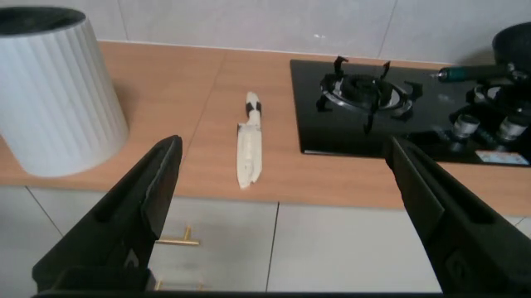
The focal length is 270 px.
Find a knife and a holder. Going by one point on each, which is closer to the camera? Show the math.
Knife: pixel (251, 138), depth: about 47.9 cm
Holder: pixel (57, 94), depth: about 33.4 cm
Comparison: 33.4 < 47.9
Closer to the camera: holder
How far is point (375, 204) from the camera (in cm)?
42.0
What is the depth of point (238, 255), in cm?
57.4
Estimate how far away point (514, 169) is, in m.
0.481
